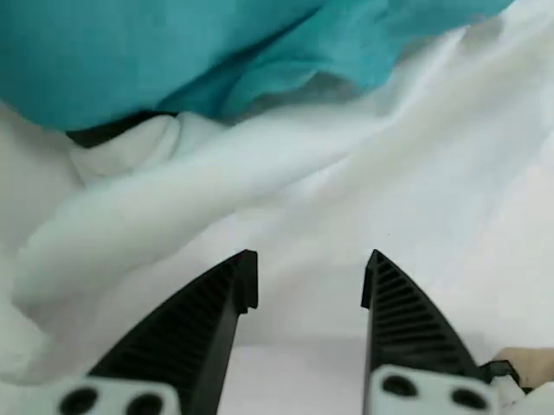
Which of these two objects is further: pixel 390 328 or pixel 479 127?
pixel 479 127

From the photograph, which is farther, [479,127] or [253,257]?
[479,127]

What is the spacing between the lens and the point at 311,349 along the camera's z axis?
23.2 cm

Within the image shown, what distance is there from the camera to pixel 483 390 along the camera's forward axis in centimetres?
7.3

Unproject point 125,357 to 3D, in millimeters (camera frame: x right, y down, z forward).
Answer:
(-33, 33, 86)

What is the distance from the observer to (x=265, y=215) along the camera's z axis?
0.203 meters

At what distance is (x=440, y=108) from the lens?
0.597 feet

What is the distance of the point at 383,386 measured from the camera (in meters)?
0.075

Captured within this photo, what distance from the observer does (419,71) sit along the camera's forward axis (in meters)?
0.175

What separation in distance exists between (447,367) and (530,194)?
0.151 metres

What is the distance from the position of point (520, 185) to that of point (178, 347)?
0.182 m

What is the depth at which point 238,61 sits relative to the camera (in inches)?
6.57

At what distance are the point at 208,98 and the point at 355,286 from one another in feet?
0.411

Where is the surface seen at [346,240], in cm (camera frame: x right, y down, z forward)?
(3.7, 1.8, 20.6)

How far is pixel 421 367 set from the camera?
3.17 inches

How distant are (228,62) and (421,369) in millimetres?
137

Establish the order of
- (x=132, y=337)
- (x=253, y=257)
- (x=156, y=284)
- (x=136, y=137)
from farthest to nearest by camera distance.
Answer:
1. (x=156, y=284)
2. (x=136, y=137)
3. (x=253, y=257)
4. (x=132, y=337)

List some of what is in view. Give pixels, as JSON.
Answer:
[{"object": "teal shirt", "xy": [173, 52]}, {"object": "white shirt", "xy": [286, 181]}]
